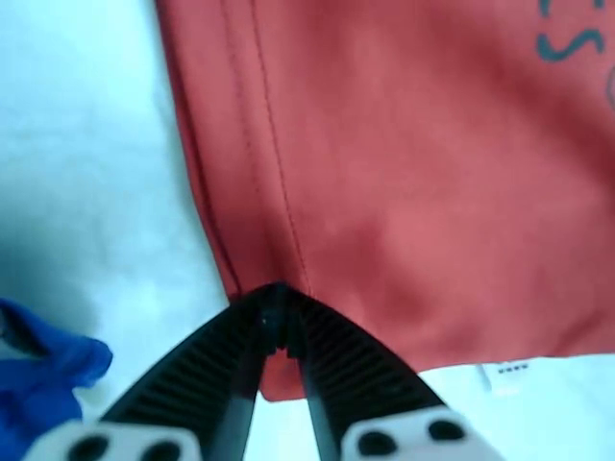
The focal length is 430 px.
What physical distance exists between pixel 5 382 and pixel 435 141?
12.4 centimetres

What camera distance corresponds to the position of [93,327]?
0.422ft

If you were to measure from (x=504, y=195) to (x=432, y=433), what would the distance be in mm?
86

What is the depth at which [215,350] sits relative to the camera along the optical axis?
99 millimetres

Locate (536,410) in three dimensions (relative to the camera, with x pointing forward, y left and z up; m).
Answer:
(0.142, -0.075, -0.059)

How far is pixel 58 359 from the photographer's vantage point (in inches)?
4.00

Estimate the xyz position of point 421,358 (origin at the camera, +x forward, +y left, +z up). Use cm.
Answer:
(14.2, -3.7, -4.2)

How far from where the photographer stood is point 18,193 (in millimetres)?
114

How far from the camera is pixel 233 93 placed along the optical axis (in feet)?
0.363

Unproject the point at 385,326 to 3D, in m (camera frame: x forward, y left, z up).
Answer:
(0.139, -0.025, -0.031)

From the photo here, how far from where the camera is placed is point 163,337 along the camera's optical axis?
0.130 m

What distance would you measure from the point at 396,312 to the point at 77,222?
0.097m

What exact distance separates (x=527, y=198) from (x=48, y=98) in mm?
139

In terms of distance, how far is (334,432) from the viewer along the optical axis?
7.9 cm

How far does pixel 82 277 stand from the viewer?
123 millimetres

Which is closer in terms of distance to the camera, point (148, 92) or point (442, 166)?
point (148, 92)

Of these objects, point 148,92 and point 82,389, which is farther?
point 82,389

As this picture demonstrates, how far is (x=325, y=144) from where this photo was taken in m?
0.120

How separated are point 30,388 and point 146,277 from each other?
0.123 ft

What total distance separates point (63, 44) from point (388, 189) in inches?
3.56
